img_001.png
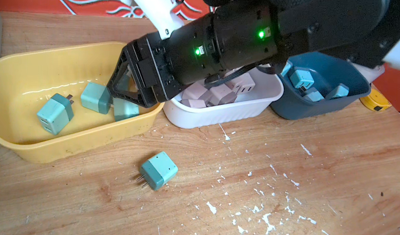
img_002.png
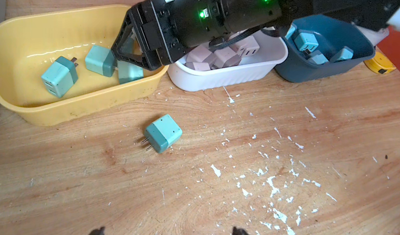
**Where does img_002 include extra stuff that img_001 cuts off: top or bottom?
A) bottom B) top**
A

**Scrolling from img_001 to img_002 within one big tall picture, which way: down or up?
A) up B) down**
B

